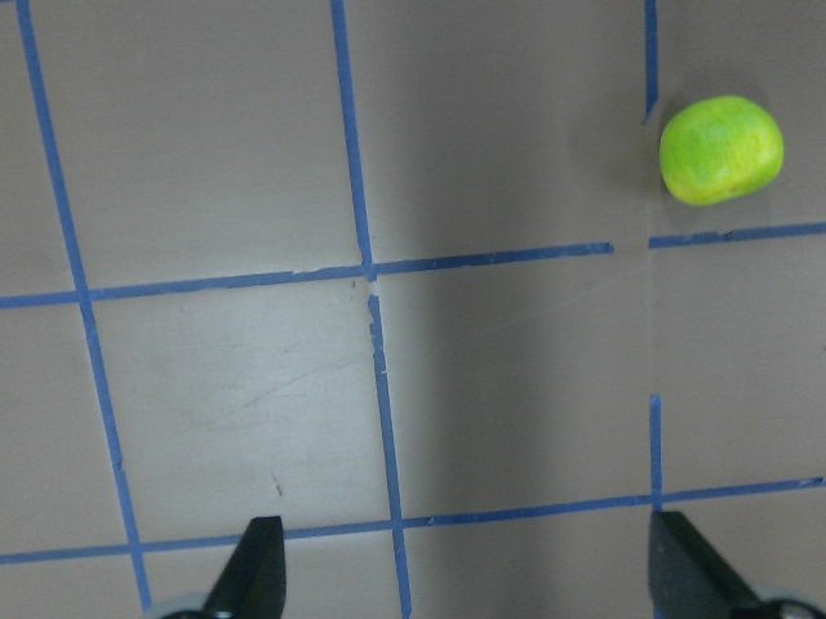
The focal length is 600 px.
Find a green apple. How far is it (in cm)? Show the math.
Pixel: (720, 147)
Endpoints: (705, 99), (734, 198)
Apparent size = √((734 - 705)² + (198 - 99)²) = 103 px
Actual size ≈ 7.7 cm
Distance from the camera = focal length · actual size / apparent size = 600 · 7.7 / 103 = 44.9 cm
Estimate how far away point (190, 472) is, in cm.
53.4
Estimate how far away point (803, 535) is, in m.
0.566
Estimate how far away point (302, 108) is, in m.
0.475
